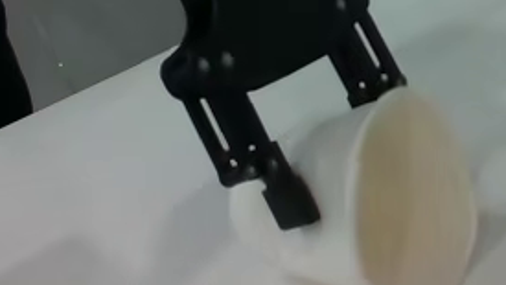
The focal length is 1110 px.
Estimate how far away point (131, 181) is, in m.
0.589
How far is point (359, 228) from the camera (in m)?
0.395
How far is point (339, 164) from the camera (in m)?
0.397
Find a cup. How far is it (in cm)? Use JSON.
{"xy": [403, 206], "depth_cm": 41.5}
